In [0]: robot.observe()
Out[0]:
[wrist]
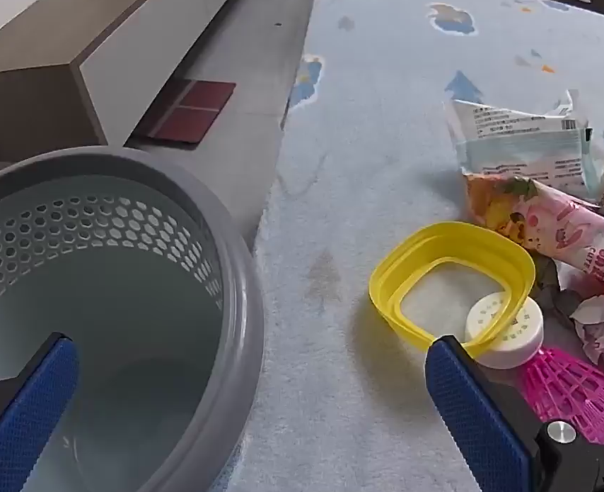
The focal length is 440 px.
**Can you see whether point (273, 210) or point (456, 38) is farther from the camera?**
Point (456, 38).

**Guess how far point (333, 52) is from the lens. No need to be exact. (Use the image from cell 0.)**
Approx. 366 millimetres.

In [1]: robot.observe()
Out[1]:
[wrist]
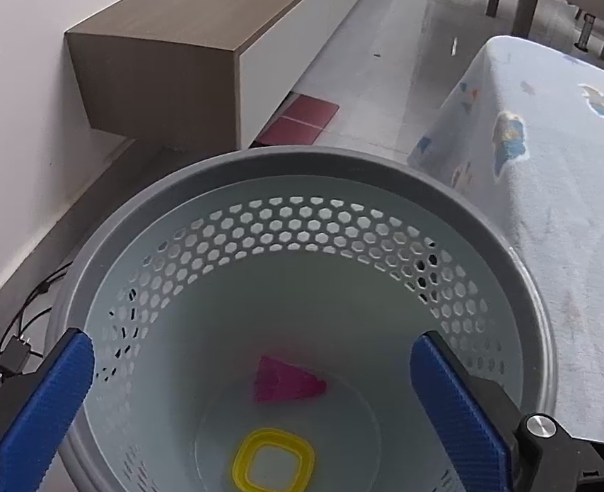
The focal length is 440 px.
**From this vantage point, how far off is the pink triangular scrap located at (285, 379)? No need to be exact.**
Approx. 427 millimetres.

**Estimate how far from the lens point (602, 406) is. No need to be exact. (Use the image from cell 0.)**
Approx. 141 millimetres.

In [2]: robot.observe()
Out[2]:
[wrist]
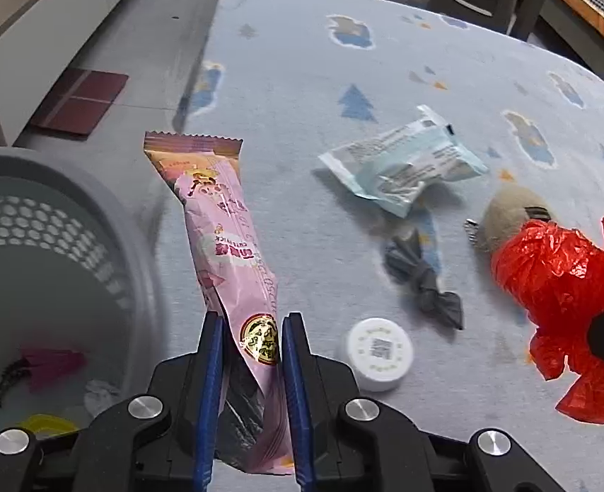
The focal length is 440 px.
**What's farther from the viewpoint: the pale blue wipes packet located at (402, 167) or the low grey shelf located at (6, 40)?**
The low grey shelf.

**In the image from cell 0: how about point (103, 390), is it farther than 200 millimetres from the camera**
Yes.

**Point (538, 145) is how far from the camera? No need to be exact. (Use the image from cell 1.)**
Approx. 352 millimetres.

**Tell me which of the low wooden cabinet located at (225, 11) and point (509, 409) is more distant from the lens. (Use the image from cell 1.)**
The low wooden cabinet located at (225, 11).

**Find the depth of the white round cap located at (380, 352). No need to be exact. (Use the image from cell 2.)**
Approx. 222 millimetres.

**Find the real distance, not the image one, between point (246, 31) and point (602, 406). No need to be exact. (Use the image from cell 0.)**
Approx. 1445 millimetres.

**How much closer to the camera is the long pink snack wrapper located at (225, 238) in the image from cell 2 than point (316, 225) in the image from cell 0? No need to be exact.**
113 millimetres.

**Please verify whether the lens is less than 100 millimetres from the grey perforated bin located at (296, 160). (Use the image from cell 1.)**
No.

